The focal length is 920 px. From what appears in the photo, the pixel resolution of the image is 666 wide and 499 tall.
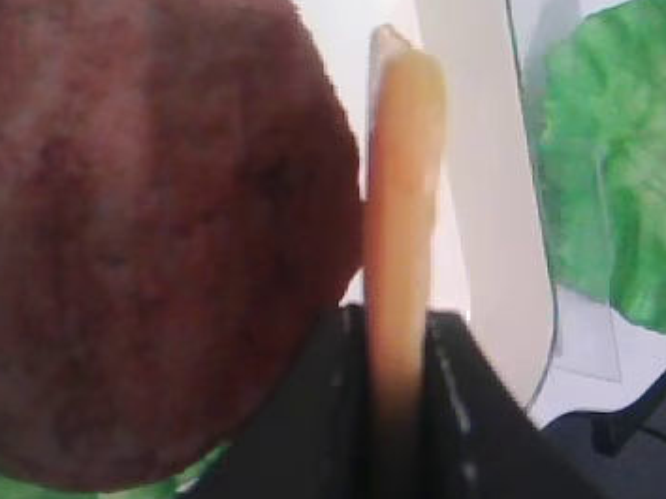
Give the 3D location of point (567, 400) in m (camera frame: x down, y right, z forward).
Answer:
(0.053, 0.083, 0.331)

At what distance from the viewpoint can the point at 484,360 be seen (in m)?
0.103

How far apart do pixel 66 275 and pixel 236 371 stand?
1.48 inches

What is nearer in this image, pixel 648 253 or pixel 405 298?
pixel 405 298

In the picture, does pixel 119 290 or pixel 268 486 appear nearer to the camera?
pixel 268 486

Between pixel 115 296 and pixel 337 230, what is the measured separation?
47mm

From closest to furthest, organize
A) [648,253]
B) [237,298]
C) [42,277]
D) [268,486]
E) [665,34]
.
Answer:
1. [268,486]
2. [42,277]
3. [237,298]
4. [665,34]
5. [648,253]

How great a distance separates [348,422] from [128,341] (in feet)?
0.229

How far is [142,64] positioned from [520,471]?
0.304ft

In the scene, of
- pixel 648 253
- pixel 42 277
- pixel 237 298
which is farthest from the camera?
pixel 648 253

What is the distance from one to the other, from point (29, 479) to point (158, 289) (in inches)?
1.34

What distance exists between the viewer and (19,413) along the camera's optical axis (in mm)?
144

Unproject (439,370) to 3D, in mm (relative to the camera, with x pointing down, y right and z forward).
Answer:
(13, 11, 100)

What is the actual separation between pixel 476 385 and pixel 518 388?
18.3 cm

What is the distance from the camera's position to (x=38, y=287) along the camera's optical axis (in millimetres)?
142

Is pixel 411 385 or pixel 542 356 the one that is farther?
pixel 542 356

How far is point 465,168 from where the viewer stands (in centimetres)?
26.3

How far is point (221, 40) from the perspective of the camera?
15.4 centimetres

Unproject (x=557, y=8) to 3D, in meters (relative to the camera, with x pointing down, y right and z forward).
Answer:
(-0.080, 0.075, 0.298)

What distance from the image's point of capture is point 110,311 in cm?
15.0

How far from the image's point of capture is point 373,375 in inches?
3.89

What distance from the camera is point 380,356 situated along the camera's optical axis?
0.097 meters

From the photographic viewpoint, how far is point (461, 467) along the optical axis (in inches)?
3.24
